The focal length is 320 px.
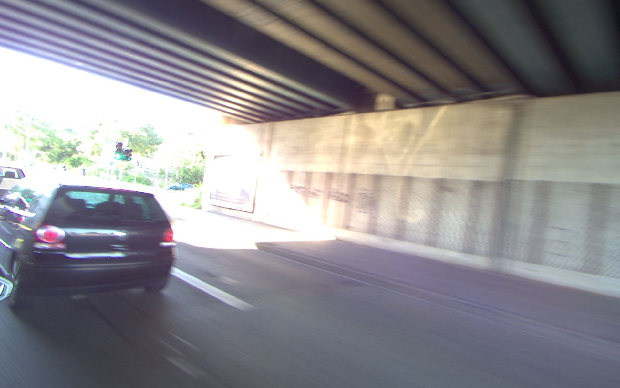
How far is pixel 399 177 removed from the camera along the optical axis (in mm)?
10508

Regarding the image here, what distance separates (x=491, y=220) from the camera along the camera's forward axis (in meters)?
8.68

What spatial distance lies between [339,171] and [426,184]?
3.40 metres

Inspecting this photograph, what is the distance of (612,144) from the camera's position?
7.24m

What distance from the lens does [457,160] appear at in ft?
30.7

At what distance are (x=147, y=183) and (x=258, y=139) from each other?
49370 millimetres

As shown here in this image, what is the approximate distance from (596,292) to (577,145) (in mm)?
3297

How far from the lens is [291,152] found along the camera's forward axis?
45.4 feet

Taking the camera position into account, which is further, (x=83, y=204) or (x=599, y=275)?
(x=599, y=275)

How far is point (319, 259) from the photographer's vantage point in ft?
26.5

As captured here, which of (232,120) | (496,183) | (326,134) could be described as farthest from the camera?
(232,120)

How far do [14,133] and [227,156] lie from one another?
5575 cm

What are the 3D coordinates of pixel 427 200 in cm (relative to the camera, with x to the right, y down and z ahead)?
(358, -5, 985)

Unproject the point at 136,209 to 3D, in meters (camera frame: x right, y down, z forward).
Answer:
(-2.04, 0.07, 3.71)

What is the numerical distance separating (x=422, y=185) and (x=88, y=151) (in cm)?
7497

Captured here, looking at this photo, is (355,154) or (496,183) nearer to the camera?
(496,183)

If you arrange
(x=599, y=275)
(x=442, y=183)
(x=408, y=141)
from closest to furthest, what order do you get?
1. (x=599, y=275)
2. (x=442, y=183)
3. (x=408, y=141)

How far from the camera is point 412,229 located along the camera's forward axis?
10.1 meters

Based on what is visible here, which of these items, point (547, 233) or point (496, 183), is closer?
point (547, 233)

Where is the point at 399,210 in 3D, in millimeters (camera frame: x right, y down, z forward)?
(2894, 254, 10415)

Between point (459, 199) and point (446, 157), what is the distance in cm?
130

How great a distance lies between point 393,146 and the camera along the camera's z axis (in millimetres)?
10694

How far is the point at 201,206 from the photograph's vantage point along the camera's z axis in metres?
18.3
